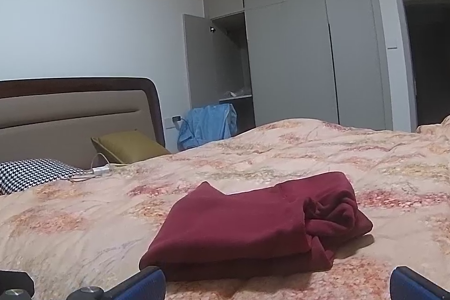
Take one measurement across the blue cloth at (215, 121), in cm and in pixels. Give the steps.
Real size ≈ 53.7 cm
Edge pixels: (179, 131), (236, 116)
Size in pixels = √((236 - 179)² + (131 - 116)²) = 59 px
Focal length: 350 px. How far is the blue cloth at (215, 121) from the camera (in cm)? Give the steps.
Depth = focal length · real size / size in pixels = 350 · 53.7 / 59 = 318.6 cm
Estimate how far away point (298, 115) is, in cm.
325.6
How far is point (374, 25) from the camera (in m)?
2.823
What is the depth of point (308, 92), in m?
3.176
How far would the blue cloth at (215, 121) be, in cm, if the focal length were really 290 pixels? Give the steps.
Depth = focal length · real size / size in pixels = 290 · 53.7 / 59 = 263.9 cm
